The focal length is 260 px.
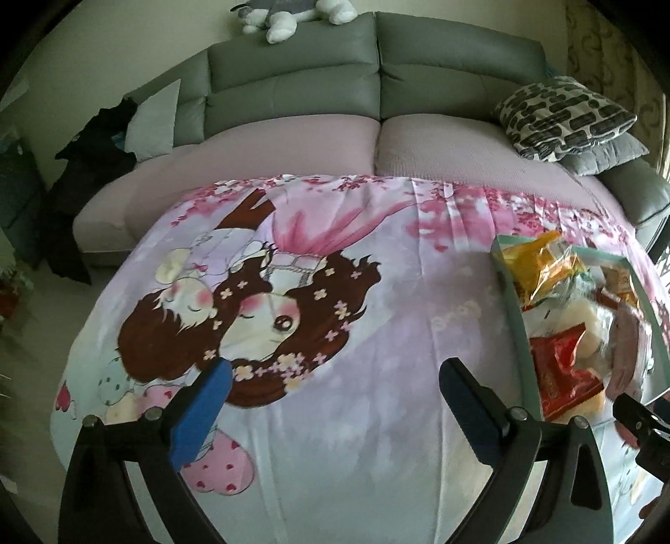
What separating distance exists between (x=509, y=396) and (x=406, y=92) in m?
0.962

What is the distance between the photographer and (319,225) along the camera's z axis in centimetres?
32.6

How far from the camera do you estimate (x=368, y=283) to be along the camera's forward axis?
260mm

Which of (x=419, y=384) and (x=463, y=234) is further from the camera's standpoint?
(x=463, y=234)

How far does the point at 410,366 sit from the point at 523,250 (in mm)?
152

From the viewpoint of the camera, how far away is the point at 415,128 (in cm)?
58.7

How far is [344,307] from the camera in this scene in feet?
0.802

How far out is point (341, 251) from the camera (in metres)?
0.293

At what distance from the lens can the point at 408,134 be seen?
21.92 inches

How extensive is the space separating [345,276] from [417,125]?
62.2cm

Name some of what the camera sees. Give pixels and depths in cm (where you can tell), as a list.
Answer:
- box (513, 301): 20.3 cm
- grey sofa (377, 84): 72.5 cm
- plush toy (289, 16)

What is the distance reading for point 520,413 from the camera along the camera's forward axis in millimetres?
62

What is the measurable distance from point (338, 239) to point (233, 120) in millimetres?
932

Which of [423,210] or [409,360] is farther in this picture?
[423,210]

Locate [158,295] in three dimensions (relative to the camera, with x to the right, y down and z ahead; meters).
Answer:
(-0.222, 0.009, 0.272)

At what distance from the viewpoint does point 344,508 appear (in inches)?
5.24

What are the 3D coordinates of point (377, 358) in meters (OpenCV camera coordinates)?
(0.037, 0.059, 0.209)

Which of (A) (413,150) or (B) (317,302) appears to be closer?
(B) (317,302)
